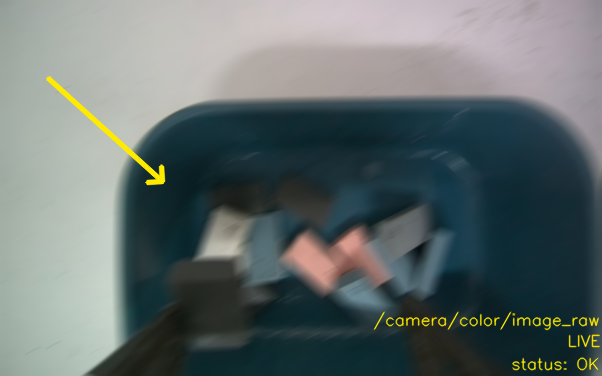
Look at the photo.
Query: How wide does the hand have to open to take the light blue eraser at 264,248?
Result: ~2.6 cm
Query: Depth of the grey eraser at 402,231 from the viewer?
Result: ~14.8 cm
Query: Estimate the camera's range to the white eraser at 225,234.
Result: ~14.2 cm
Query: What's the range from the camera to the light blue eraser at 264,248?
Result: ~14.9 cm
